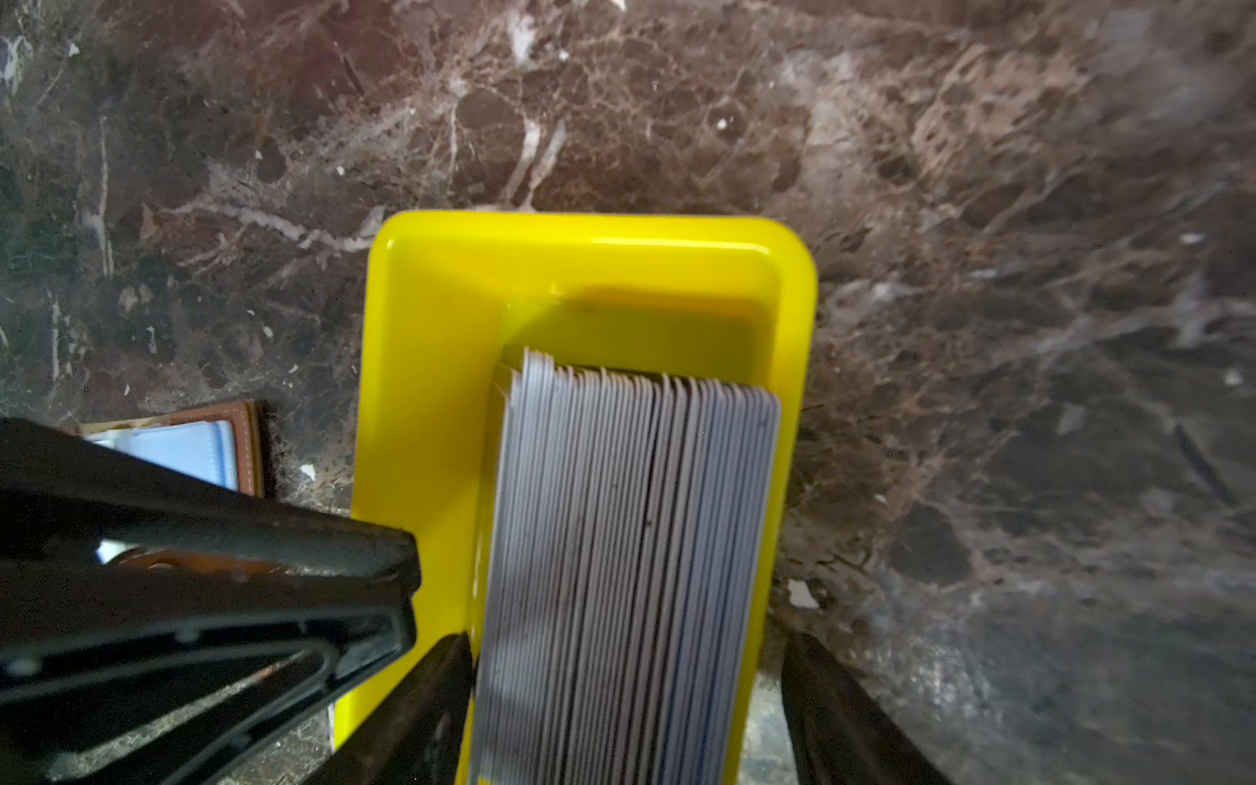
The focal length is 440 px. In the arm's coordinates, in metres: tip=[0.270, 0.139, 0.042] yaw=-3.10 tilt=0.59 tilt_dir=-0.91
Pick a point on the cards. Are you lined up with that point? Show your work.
Cards: at (632, 543)
Where the gripper would land: (618, 659)
Offset right in the picture: about 0.009 m
Offset up in the picture: about 0.028 m
Picture right, in the arm's axes = (cos(yaw), sin(yaw)) = (cos(-3.10), sin(-3.10)) = (-0.999, -0.042)
Picture up, in the arm's axes = (-sin(yaw), cos(yaw)) = (0.042, -0.999)
Move = offset right * picture right + offset up * picture up = 0.009 * (-0.999, -0.042) + 0.028 * (0.042, -0.999) = (-0.008, -0.028) m
Target = tip + move = (0.270, 0.139) + (-0.008, -0.028) = (0.262, 0.111) m
Length of the move = sqrt((-0.008)^2 + (-0.028)^2) = 0.029 m
Lined up (within 0.02 m)? 0.029 >= 0.02, so no
